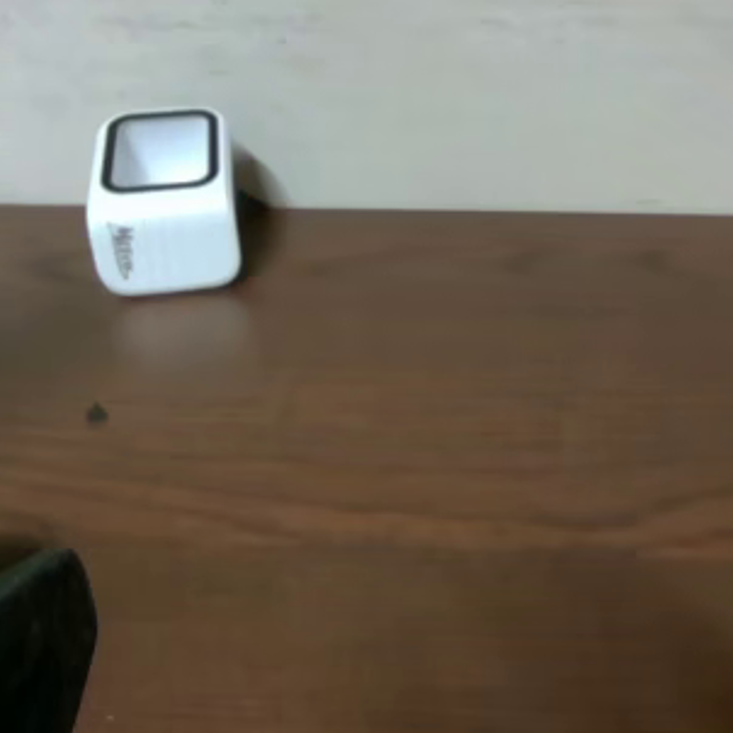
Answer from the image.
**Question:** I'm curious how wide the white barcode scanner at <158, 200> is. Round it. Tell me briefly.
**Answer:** Maybe 8 cm.

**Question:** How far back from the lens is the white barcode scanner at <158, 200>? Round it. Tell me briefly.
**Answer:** Looks like 47 cm.

